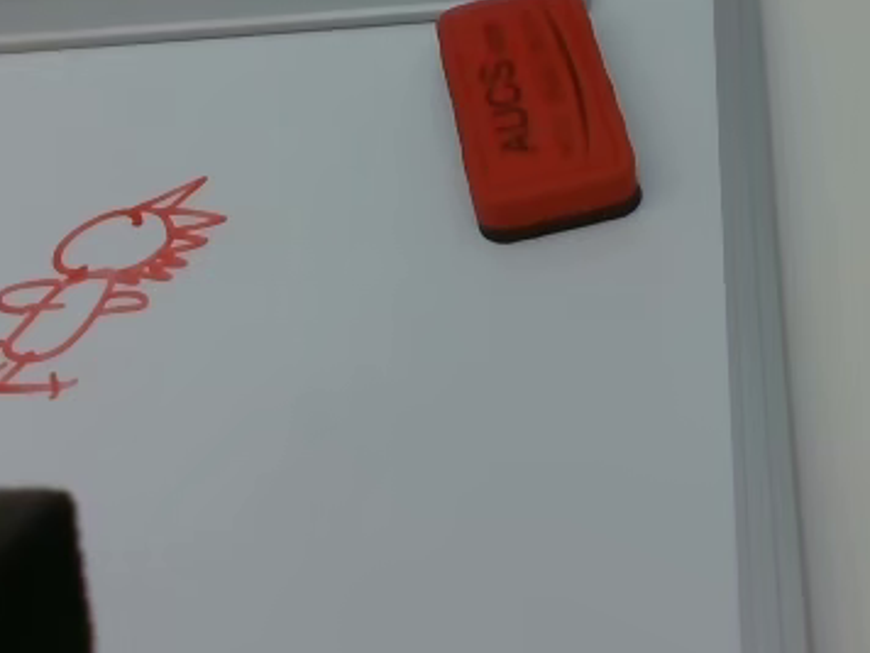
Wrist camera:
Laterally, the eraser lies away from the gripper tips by 3 mm to the left.
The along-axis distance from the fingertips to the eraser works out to 386 mm.
